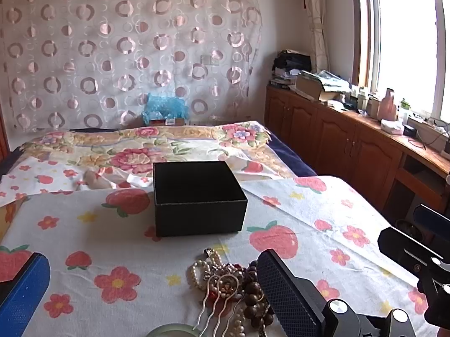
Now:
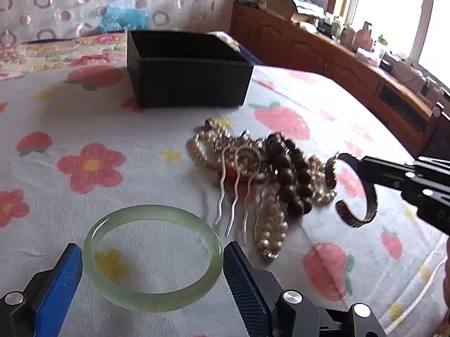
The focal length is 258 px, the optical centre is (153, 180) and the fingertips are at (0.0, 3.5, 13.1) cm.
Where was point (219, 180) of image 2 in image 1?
[203, 300]
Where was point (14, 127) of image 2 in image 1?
[63, 244]
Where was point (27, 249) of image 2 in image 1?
[70, 334]
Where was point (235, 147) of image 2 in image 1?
[219, 276]
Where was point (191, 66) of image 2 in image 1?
[196, 208]
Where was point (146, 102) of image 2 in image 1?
[162, 233]
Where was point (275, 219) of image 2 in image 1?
[237, 330]
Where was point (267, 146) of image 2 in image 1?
[245, 275]
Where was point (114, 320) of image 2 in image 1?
out of view
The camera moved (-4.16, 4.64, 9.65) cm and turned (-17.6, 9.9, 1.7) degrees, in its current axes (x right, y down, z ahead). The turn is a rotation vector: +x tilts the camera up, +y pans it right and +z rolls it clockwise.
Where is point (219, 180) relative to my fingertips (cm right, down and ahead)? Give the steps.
Same point in image 1: (203, 300)
Lens distortion: too large to triangulate
Depth by eye ~ 20.4 cm
Right of the camera = (x - centre x) * depth / focal length = (219 - 153) * 20.4 / 258 = 5.2 cm
Down from the camera = (y - centre y) * depth / focal length = (180 - 180) * 20.4 / 258 = 0.0 cm
From the fingertips = (right, down, depth) - fingertips = (5.2, 0.0, 20.4) - (0.0, 3.5, 13.1) = (5.2, -3.5, 7.3) cm
Is that point where the fingertips would close? no
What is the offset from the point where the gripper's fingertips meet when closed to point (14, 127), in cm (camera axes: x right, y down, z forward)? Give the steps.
Same point in image 1: (63, 244)
Lens distortion: too large to triangulate
Depth by eye ~ 23.9 cm
Right of the camera ~ -14.7 cm
Down from the camera ~ -5.6 cm
From the fingertips = (right, down, depth) - fingertips = (-14.7, -5.6, 23.9) - (0.0, 3.5, 13.1) = (-14.7, -9.1, 10.8) cm
Is that point where the fingertips would close? no
